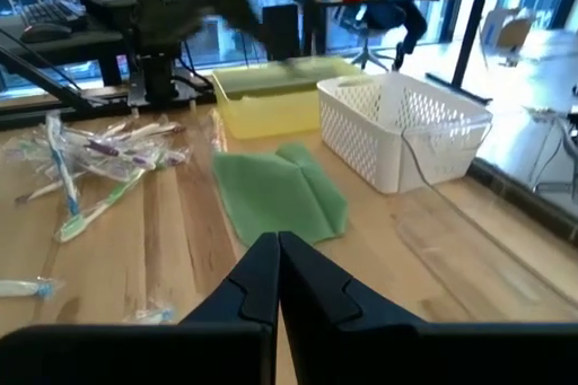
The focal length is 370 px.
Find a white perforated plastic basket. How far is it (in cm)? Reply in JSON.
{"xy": [384, 108], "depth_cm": 57.7}
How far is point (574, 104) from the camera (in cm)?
267.0
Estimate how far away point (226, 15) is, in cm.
29.5
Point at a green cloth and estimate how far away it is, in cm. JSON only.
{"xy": [281, 197], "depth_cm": 41.6}
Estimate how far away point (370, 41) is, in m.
3.391
